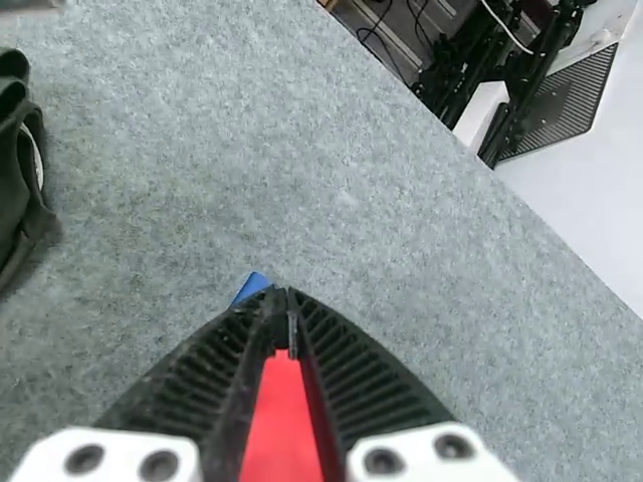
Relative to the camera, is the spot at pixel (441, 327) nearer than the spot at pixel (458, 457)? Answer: no
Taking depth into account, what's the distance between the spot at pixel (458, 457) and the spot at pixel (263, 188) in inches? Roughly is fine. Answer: 10 inches
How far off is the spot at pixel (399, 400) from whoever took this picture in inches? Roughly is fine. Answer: 4 inches
